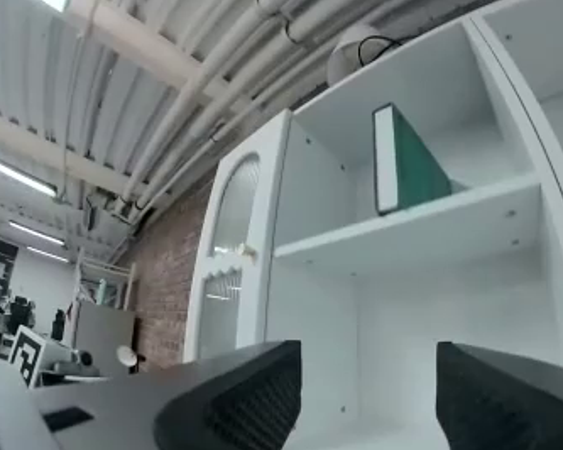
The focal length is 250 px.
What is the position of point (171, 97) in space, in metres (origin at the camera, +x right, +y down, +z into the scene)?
(-0.858, -0.927, 1.844)

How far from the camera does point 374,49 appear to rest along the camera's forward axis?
563 mm

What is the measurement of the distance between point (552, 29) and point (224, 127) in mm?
1561

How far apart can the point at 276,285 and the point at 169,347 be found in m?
1.512

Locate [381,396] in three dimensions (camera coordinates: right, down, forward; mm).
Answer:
(177, 347, 426)

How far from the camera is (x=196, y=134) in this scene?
158.5 centimetres

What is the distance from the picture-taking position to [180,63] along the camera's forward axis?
1423 mm

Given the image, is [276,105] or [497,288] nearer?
[497,288]

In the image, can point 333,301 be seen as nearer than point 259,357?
No

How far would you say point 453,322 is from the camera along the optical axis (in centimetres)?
36.4

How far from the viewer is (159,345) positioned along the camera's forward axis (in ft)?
5.717

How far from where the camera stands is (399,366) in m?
0.418

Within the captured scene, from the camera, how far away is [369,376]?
460 millimetres

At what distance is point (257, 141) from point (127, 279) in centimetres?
295.6

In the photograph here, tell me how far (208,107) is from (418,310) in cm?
143.8

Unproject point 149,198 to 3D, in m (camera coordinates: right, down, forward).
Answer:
(-1.264, -0.241, 2.467)

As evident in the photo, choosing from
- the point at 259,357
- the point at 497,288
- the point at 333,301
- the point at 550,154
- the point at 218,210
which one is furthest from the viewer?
the point at 218,210

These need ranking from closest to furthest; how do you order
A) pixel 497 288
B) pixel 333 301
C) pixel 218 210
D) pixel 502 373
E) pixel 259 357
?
pixel 502 373
pixel 259 357
pixel 497 288
pixel 333 301
pixel 218 210

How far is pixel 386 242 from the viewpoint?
1.055ft

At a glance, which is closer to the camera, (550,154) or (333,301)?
(550,154)

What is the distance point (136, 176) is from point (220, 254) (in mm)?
1992

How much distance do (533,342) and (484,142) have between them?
15.99 inches

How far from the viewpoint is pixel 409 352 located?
41.1 centimetres
